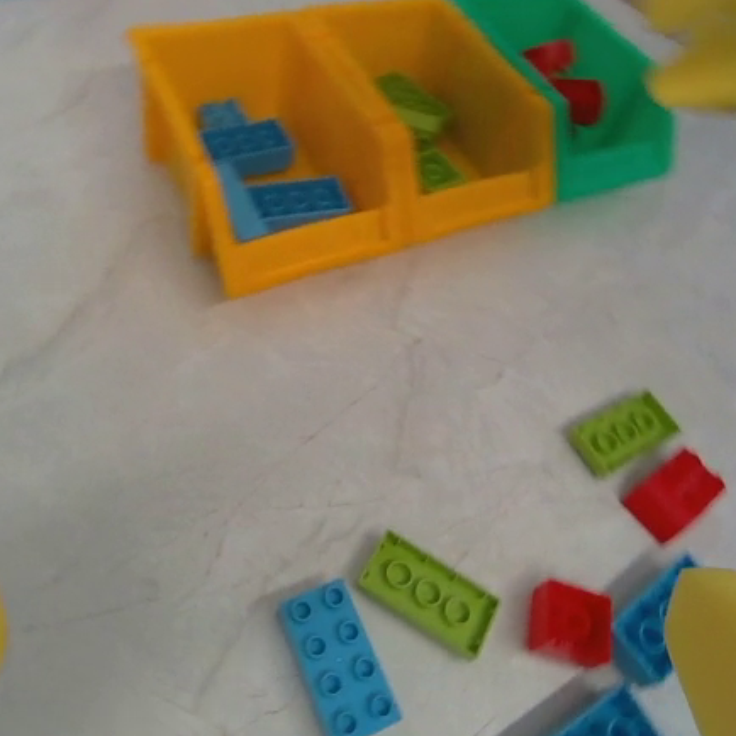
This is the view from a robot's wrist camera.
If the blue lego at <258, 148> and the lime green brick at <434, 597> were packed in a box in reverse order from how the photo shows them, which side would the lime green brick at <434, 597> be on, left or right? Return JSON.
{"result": "left"}
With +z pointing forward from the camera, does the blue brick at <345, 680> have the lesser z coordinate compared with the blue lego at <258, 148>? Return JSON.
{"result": "yes"}
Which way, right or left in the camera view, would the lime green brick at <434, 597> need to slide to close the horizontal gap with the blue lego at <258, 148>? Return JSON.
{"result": "left"}
